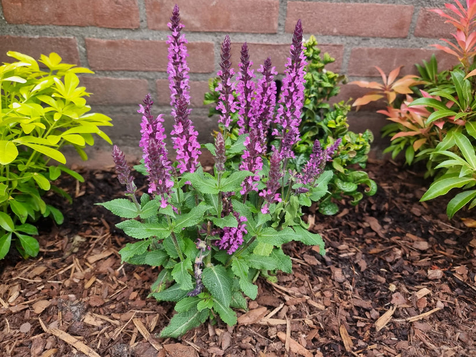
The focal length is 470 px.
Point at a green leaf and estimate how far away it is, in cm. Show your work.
Location: (143, 229)
Opposite edges: (116, 226), (169, 233)
Apparent size = √((169 - 116)² + (233 - 226)²) = 53 px
True size ≈ 6.2 cm
Depth = focal length · true size / apparent size = 470 · 6.2 / 53 = 55.0 cm
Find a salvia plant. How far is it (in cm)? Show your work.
Location: (222, 199)
Opposite edges: (180, 335), (298, 21)
Apparent size = √((298 - 180)² + (335 - 21)²) = 335 px
True size ≈ 42.1 cm
Depth = focal length · true size / apparent size = 470 · 42.1 / 335 = 59.1 cm
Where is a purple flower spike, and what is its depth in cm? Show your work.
Location: (180, 98)
Opposite edges: (173, 7), (188, 172)
Apparent size = √((188 - 173)² + (172 - 7)²) = 166 px
True size ≈ 19.2 cm
Depth = focal length · true size / apparent size = 470 · 19.2 / 166 = 54.4 cm
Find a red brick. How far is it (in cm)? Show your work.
Location: (144, 55)
Opposite edges: (87, 53), (213, 57)
Apparent size = √((213 - 87)² + (57 - 53)²) = 126 px
True size ≈ 22.7 cm
Depth = focal length · true size / apparent size = 470 · 22.7 / 126 = 84.7 cm
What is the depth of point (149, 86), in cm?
88.6
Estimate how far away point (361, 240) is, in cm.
80.6
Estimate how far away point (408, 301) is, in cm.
69.6
